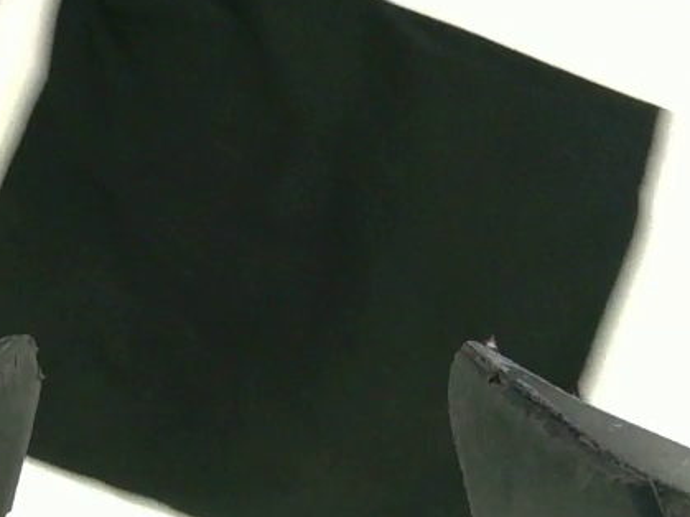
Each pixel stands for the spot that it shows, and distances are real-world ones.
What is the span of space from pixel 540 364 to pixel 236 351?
0.453ft

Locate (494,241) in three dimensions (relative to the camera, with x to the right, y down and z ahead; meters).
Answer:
(0.065, -0.008, 0.332)

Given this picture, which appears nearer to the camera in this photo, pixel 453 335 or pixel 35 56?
pixel 35 56

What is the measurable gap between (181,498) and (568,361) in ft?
0.61

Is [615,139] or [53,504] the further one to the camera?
[615,139]

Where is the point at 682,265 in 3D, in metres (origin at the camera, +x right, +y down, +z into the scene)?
(0.153, 0.004, 0.354)

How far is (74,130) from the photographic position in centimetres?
29.3

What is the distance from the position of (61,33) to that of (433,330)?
0.21 m

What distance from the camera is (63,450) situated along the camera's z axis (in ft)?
0.95

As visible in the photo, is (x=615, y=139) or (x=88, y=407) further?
(x=615, y=139)

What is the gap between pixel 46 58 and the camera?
29.0 cm

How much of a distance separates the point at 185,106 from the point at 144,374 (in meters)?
0.12

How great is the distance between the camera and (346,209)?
31.8 cm

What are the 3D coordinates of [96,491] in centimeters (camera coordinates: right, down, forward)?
(-10.8, 10.1, 29.5)

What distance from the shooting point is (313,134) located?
0.32m

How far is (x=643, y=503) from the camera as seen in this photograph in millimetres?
82

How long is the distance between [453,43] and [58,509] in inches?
10.60

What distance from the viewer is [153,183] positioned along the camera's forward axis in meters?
0.30

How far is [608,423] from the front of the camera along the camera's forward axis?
10.4cm

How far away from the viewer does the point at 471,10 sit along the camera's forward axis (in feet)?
1.08

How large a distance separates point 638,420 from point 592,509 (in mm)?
281
